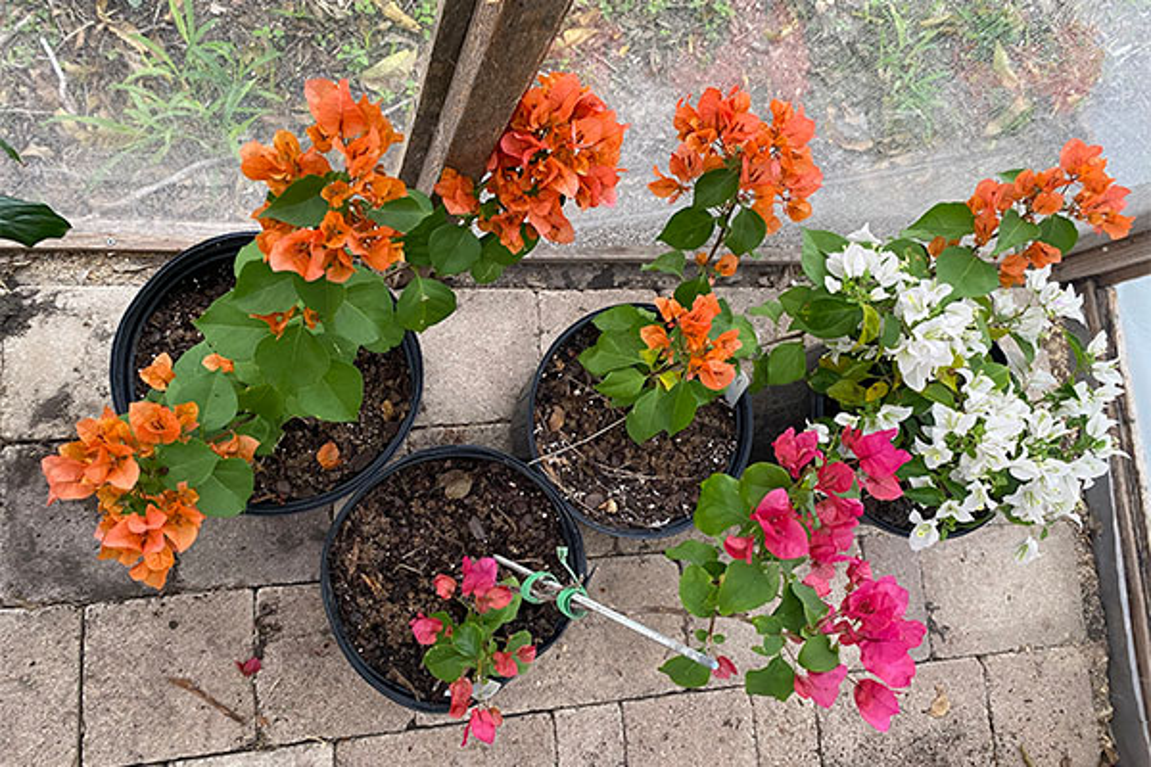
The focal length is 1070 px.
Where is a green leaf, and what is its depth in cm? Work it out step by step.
Location: (231, 328)
Endpoints: (204, 313), (256, 344)
Apparent span = sqrt((256 - 204)^2 + (344 - 313)^2) = 61 px
Physical span ≈ 4.5 cm
Distance = focal length * physical span / apparent span = 1070 * 4.5 / 61 = 78.9 cm
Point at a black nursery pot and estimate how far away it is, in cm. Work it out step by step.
Location: (210, 263)
Endpoints: (137, 294), (390, 459)
Apparent span = sqrt((390 - 137)^2 + (459 - 294)^2) = 302 px
Physical span ≈ 29.2 cm
Distance = focal length * physical span / apparent span = 1070 * 29.2 / 302 = 103.5 cm
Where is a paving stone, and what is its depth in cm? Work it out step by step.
Location: (607, 643)
Endpoints: (538, 710), (678, 572)
Apparent span = sqrt((678 - 538)^2 + (710 - 572)^2) = 197 px
Physical span ≈ 22.7 cm
Distance = focal length * physical span / apparent span = 1070 * 22.7 / 197 = 123.3 cm
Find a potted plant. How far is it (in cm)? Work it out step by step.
Location: (313, 311)
Endpoints: (100, 524), (566, 75)
Apparent span = sqrt((566 - 100)^2 + (524 - 75)^2) = 647 px
Physical span ≈ 47.8 cm
Distance = focal length * physical span / apparent span = 1070 * 47.8 / 647 = 79.1 cm
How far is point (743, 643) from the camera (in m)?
1.279
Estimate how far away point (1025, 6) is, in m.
0.999
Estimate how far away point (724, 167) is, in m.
0.896
